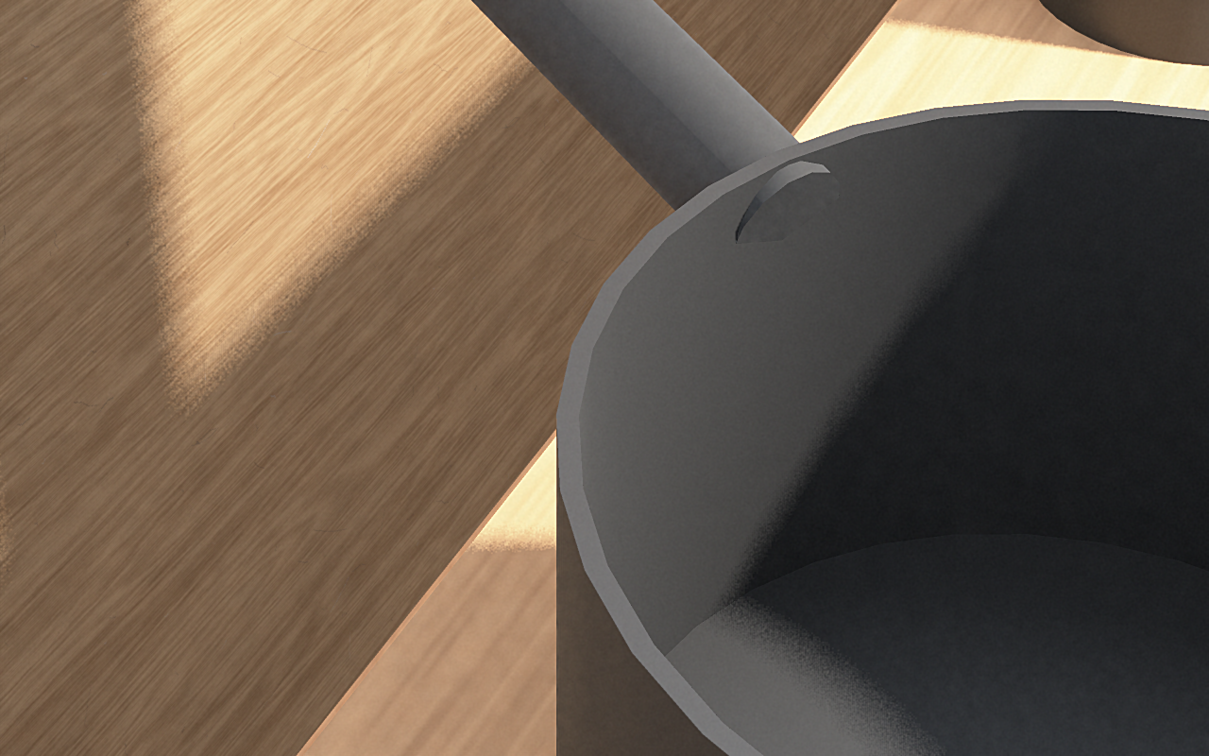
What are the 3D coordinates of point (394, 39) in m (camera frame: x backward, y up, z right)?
(-0.920, 0.134, -0.083)

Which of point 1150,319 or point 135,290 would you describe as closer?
point 1150,319

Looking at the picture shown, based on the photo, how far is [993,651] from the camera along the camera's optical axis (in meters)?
0.405

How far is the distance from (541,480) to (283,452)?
1.711 ft

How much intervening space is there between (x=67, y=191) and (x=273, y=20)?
121mm

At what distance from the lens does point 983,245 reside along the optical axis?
38.6 cm

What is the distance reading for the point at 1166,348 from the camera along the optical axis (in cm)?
39.8

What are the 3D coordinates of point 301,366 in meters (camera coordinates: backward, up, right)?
(-0.937, 0.005, -0.122)

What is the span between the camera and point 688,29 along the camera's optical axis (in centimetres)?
123.0

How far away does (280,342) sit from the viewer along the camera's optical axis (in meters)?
0.914

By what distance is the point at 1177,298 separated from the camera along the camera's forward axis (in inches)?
15.41

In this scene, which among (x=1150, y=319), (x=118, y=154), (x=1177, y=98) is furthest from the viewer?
(x=118, y=154)

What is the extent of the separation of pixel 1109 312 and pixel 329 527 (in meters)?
0.655

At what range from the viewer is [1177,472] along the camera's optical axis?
41.3 cm

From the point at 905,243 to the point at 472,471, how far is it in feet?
2.553

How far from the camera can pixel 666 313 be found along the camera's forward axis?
35.0cm

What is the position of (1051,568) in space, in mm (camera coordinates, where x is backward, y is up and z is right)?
(-421, -34, 81)

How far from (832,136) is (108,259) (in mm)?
462

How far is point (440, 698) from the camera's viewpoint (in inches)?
15.60

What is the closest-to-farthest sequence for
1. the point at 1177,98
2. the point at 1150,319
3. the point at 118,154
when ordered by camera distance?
the point at 1150,319 < the point at 1177,98 < the point at 118,154

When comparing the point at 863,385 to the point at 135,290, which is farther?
the point at 135,290

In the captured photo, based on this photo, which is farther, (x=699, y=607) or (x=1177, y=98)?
(x=1177, y=98)

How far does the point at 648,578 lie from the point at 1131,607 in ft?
0.305
